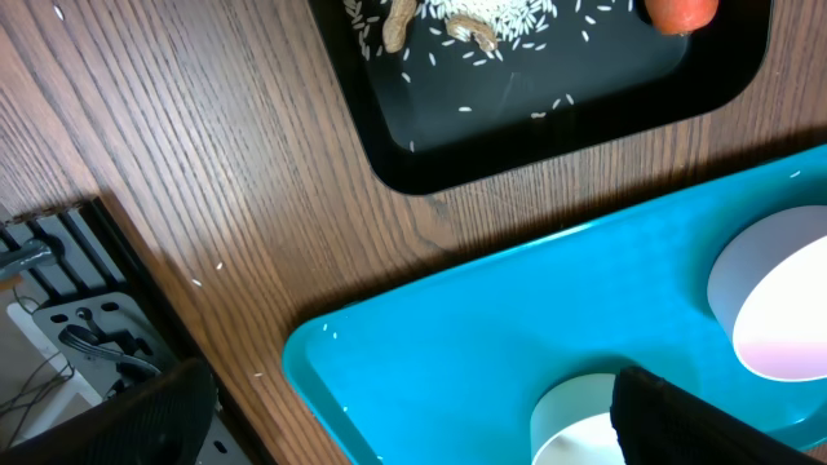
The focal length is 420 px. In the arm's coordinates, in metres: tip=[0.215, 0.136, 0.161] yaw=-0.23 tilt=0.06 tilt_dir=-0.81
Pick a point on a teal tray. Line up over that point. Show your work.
Teal tray: at (423, 368)
Going straight down, the gripper lands at: (400, 160)
Gap right in the picture ≈ 0.017 m
Gap up in the picture ≈ -0.174 m
Picture right, in the arm's axes = (cos(yaw), sin(yaw)) = (cos(-0.23), sin(-0.23)) = (0.974, -0.228)
Picture up, in the arm's axes = (-sin(yaw), cos(yaw)) = (0.228, 0.974)
Move = gap right × picture right + gap up × picture up = 0.017 × (0.974, -0.228) + (-0.174) × (0.228, 0.974) = (-0.023, -0.173) m
Target = tip + move = (0.215, 0.136) + (-0.023, -0.173) = (0.192, -0.037) m
Length of the move = √((-0.023)² + (-0.173)²) = 0.175 m
Lined up before the move (within 0.02 m)? 0.175 ≥ 0.02, so no
